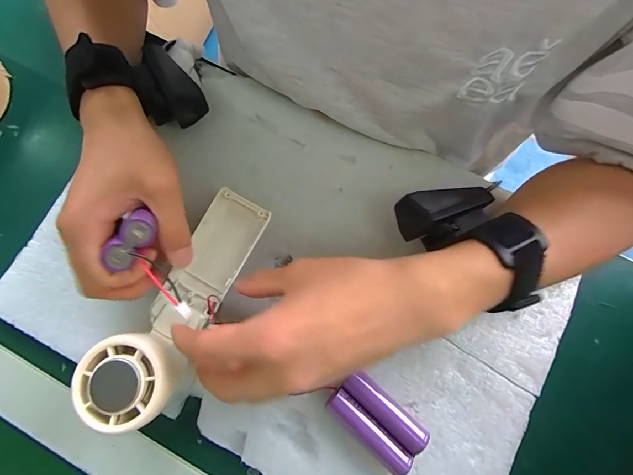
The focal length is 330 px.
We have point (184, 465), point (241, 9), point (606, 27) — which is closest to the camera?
point (606, 27)

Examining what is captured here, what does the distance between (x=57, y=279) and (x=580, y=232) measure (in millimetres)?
377

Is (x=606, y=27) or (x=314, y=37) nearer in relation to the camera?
(x=606, y=27)

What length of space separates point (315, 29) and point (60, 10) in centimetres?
21.1

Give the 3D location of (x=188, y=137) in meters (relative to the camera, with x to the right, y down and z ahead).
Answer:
(-0.110, -0.086, 0.281)

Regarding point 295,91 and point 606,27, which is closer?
point 606,27

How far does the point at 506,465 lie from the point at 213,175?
0.310m

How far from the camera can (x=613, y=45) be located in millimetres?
183

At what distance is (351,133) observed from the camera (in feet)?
0.915

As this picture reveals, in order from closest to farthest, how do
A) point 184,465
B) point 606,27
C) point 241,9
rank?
point 606,27 < point 241,9 < point 184,465

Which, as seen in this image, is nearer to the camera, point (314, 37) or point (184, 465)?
point (314, 37)

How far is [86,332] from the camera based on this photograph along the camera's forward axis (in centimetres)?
25.4

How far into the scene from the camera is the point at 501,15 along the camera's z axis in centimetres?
15.9

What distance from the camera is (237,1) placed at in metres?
0.214

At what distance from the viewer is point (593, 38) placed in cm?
17.9

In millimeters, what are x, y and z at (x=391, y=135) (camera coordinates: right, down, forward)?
(62, -85, 271)

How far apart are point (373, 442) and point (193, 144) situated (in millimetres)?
269

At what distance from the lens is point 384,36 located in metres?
0.193

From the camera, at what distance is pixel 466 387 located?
0.789ft

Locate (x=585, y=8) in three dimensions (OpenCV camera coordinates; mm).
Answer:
(123, -105, 150)

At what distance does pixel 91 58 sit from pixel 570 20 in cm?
27.3

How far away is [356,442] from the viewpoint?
230 millimetres

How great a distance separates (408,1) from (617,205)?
176mm
